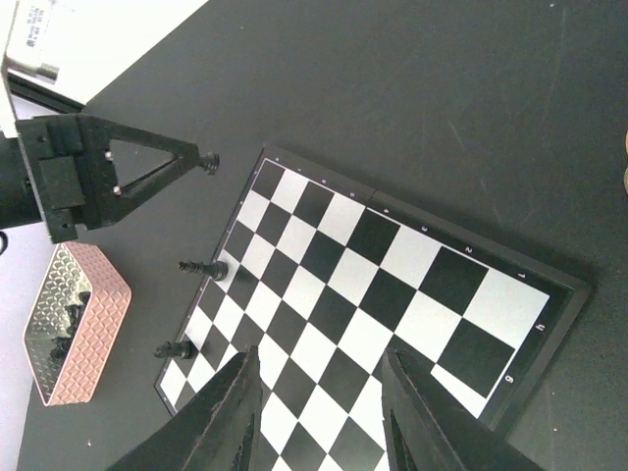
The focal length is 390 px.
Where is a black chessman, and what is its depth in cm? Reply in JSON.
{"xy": [217, 270], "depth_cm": 35.4}
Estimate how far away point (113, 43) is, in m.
0.662
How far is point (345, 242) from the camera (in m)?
0.281
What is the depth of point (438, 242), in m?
0.238
